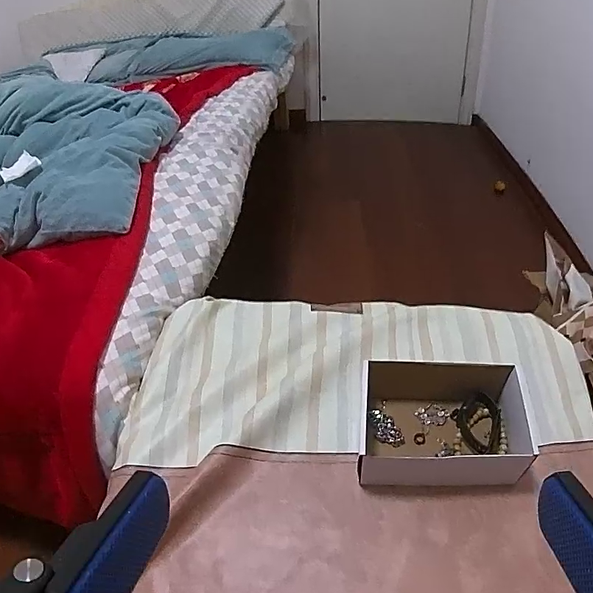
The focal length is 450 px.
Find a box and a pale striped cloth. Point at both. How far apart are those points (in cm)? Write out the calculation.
Box: at (406, 386), depth ≈ 52.9 cm
Pale striped cloth: at (259, 376), depth ≈ 55.8 cm
Gap in the image plane ≈ 18.1 cm
Depth gap = 55.8 - 52.9 = 2.9 cm
Total distance = sqrt(gap in the image plane^2 + depth gap^2) = sqrt(18.1^2 + 2.9^2) = 18.3 cm
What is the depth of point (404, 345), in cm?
60.6
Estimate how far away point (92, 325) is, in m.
0.543
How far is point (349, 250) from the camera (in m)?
1.488
